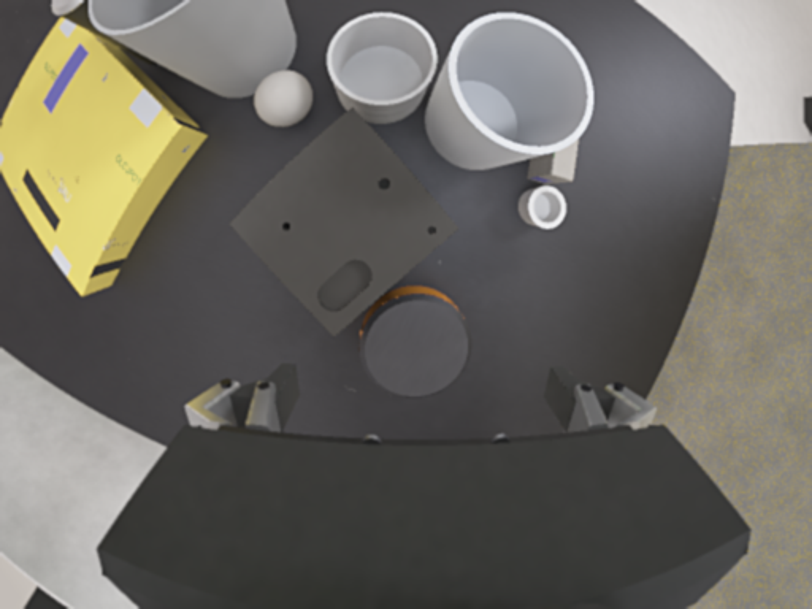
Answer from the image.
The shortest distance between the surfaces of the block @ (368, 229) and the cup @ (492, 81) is 3.2cm.
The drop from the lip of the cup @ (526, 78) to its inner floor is 10.2cm.
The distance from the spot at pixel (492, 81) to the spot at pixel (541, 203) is 10.7cm.
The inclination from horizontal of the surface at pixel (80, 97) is 0°.
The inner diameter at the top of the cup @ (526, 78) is 7.6cm.
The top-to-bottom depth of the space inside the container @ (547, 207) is 1.8cm.
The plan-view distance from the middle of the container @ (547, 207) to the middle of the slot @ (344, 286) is 16.0cm.
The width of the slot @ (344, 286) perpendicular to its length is 2.1cm.
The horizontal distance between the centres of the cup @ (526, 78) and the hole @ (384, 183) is 9.1cm.
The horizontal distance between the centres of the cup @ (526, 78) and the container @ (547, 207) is 8.5cm.
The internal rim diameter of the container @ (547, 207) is 2.5cm.
